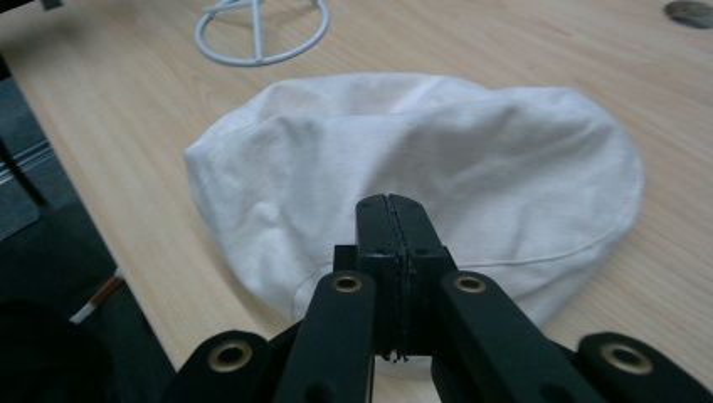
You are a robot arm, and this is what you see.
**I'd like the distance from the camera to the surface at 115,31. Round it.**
It's roughly 39 cm from the lens.

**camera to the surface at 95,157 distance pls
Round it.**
Around 29 cm.

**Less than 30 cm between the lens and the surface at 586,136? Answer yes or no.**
Yes.

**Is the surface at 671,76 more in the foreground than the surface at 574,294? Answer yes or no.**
No.

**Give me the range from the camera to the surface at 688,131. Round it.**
Estimated at 26 cm.

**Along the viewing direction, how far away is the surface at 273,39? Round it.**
Its depth is about 36 cm.

